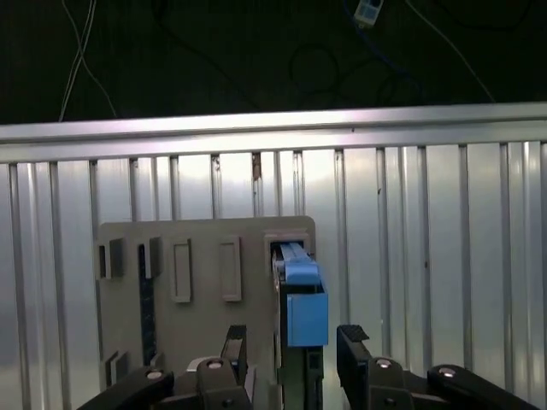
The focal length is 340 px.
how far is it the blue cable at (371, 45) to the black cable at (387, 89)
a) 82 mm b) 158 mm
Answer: b
